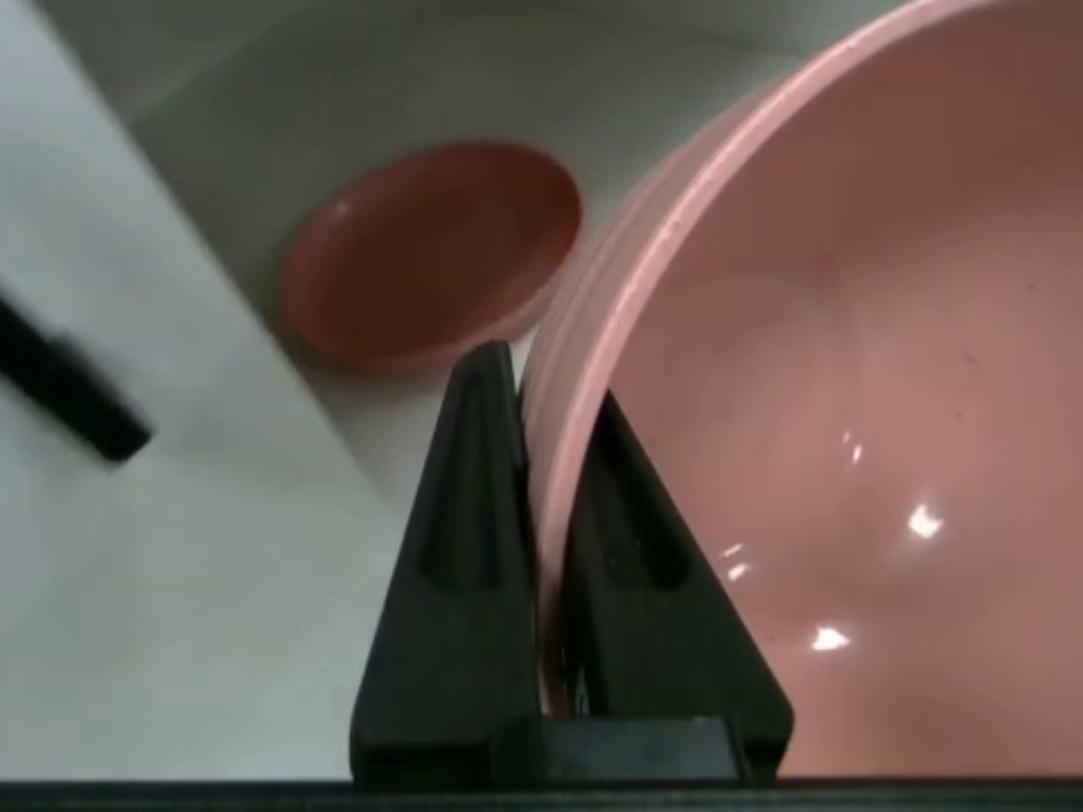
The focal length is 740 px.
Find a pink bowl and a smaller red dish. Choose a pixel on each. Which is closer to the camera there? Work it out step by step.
Pink bowl: pixel (874, 307), depth ≈ 16.9 cm
Smaller red dish: pixel (427, 256), depth ≈ 40.8 cm
Depths: 16.9 < 40.8
Answer: pink bowl
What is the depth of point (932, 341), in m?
0.17
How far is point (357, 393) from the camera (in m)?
0.37
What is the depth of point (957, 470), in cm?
18.0
